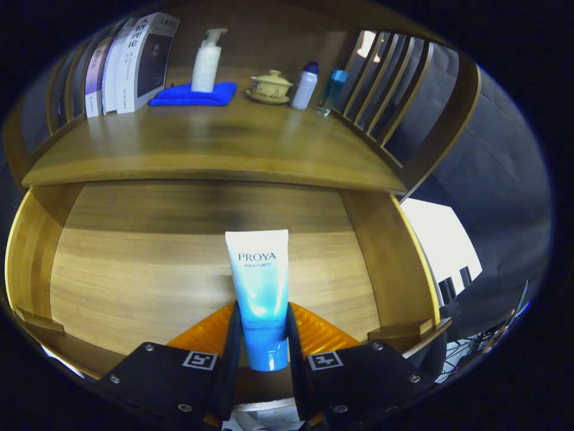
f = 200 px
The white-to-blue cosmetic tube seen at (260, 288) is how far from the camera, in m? 0.114 m
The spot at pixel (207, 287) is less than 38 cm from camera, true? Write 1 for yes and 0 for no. 1
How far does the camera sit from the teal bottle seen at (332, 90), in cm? 32.7 cm
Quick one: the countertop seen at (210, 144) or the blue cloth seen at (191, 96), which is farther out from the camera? the blue cloth
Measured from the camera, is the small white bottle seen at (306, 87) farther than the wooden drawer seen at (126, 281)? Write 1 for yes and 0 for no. 1
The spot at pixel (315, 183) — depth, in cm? 19.6 cm
